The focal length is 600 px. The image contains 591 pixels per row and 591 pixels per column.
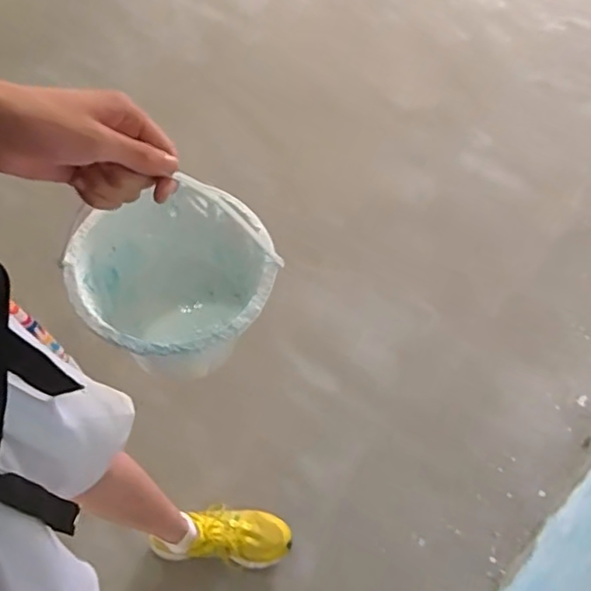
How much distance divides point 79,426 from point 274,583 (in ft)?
2.634

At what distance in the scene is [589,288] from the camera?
5.344ft

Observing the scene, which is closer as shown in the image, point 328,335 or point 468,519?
point 468,519

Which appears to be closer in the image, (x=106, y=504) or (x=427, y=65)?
(x=106, y=504)

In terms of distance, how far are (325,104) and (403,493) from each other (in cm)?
131.4

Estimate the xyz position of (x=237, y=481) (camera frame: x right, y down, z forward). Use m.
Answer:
(-0.134, 0.430, 1.392)

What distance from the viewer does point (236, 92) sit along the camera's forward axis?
2143 millimetres

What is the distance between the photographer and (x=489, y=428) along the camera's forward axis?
1.412 meters

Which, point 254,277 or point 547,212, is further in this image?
point 547,212

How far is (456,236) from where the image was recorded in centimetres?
177.8

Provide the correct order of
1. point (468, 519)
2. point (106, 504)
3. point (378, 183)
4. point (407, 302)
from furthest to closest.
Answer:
point (378, 183) → point (407, 302) → point (468, 519) → point (106, 504)

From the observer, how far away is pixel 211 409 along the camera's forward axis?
1.467m

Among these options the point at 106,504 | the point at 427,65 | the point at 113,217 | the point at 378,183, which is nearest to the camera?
the point at 113,217

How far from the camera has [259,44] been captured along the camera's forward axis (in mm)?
2259

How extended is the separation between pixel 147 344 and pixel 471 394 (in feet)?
3.777

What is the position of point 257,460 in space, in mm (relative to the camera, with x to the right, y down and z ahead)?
(-89, 388, 1417)

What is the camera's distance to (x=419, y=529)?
1308 millimetres

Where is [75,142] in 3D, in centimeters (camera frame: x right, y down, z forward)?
(-14.0, -9.7, 38.3)

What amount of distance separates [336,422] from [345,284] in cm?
42.0

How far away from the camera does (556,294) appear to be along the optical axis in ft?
5.362

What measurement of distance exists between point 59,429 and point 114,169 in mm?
332

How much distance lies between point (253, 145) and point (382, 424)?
1061 mm

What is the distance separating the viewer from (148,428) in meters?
1.433
